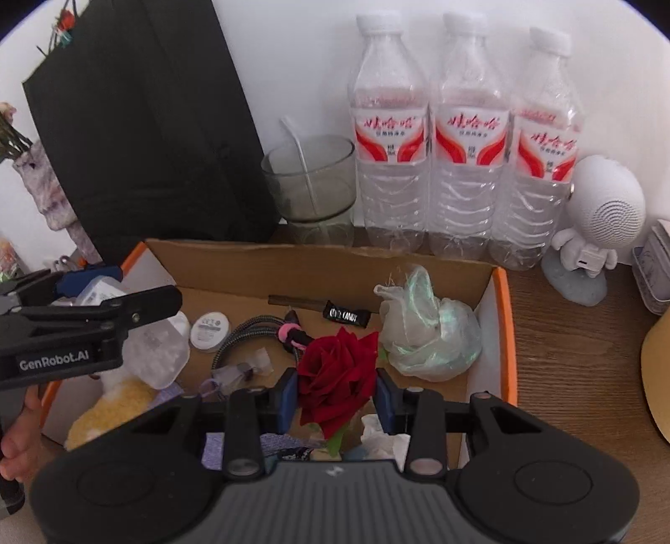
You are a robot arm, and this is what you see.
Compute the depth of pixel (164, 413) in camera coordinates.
7.6 centimetres
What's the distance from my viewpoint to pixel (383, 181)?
23.8 centimetres
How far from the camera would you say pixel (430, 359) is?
18.5 centimetres
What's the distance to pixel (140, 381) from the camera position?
19.2 centimetres
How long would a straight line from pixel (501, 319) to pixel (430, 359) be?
5.1 centimetres
